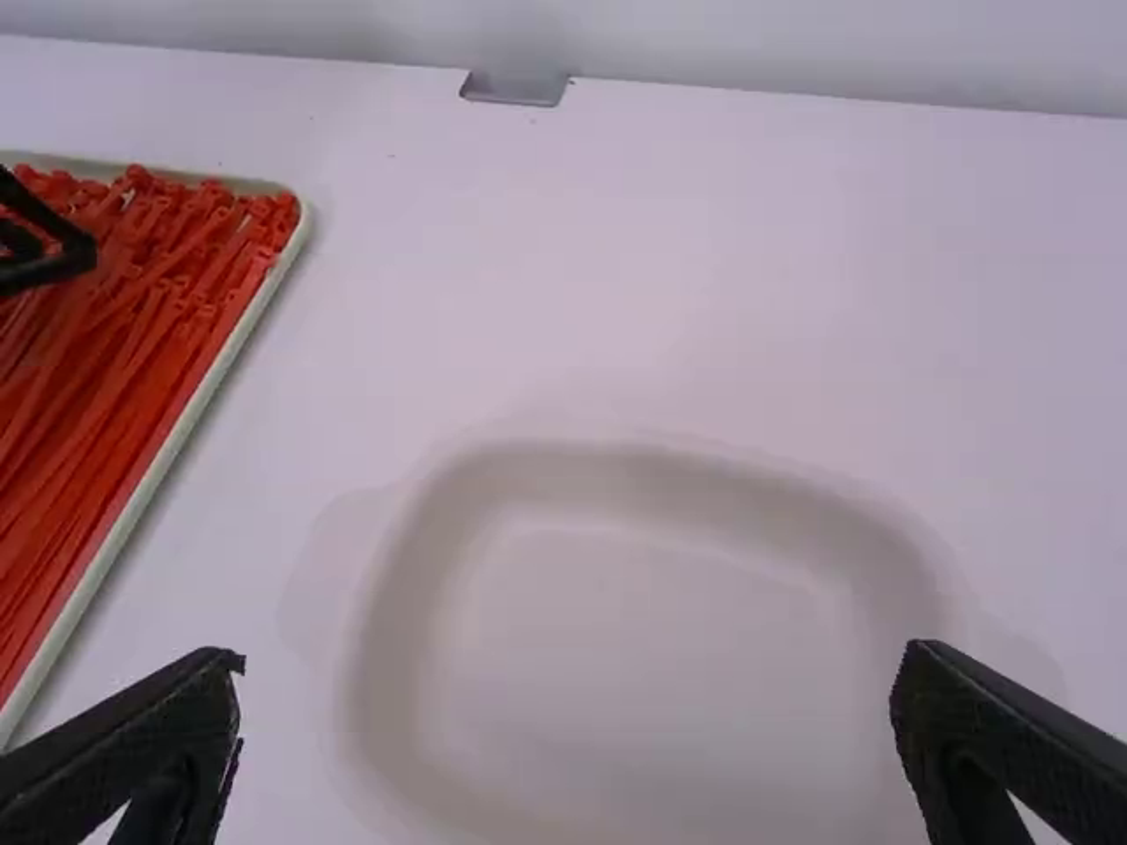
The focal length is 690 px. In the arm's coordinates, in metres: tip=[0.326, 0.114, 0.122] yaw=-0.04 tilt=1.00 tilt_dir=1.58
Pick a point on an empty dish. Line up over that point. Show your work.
Empty dish: at (634, 636)
Spot straight below the gripper: (612, 781)
Offset right in the picture ≈ 0.010 m
Offset up in the picture ≈ 0.047 m
Picture right, in the arm's axes = (cos(yaw), sin(yaw)) = (cos(-0.04), sin(-0.04)) = (0.999, -0.040)
Picture up, in the arm's axes = (-sin(yaw), cos(yaw)) = (0.040, 0.999)
Move = offset right × picture right + offset up × picture up = 0.010 × (0.999, -0.040) + 0.047 × (0.040, 0.999) = (0.012, 0.047) m
Goal = tip + move = (0.326, 0.114) + (0.012, 0.047) = (0.338, 0.161) m
Distance to move = √(0.012² + 0.047²) = 0.049 m
Already lined up (within 0.02 m)? 0.049 ≥ 0.02, so no
